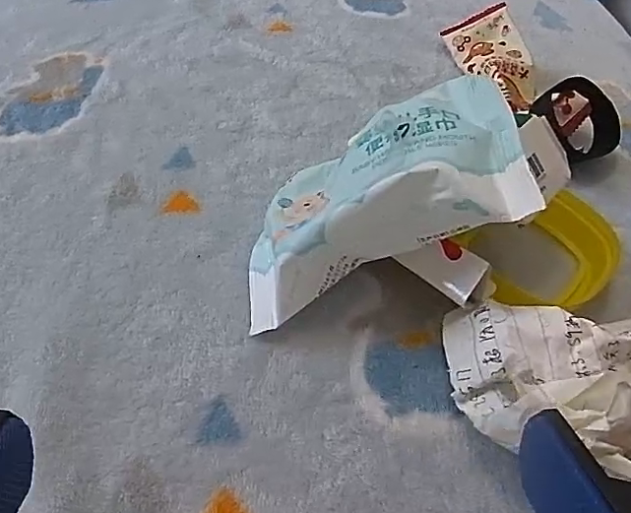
Which sits further from the lens, the yellow lid at pixel x=569, y=253 or the wet-wipe pack at pixel x=402, y=194?
(1) the wet-wipe pack
(2) the yellow lid
2
Straight-line distance, the yellow lid at pixel x=569, y=253 to the snack wrapper at pixel x=490, y=51?
(1) 8.8 inches
(2) 5.7 inches
2
how far away is pixel x=233, y=34 from the wet-wipe pack at pixel x=402, y=194
(1) 27.1 inches
(2) 15.4 inches
(3) 47.6 inches
(4) 8.7 inches
4
How far away from the viewer does pixel x=189, y=41 sit?
(1) 23.5 inches
(2) 13.6 inches
2
Which is closer: pixel x=460, y=398, the snack wrapper at pixel x=490, y=51?
(1) the snack wrapper at pixel x=490, y=51
(2) pixel x=460, y=398
2
How much greater is the camera distance to pixel x=233, y=34 than to pixel x=416, y=393?
(1) 6.1 inches
(2) 17.4 inches
(3) 10.3 inches
1
Would you say pixel x=359, y=197 sits under 20 inches away from the camera?
(1) Yes
(2) No
1
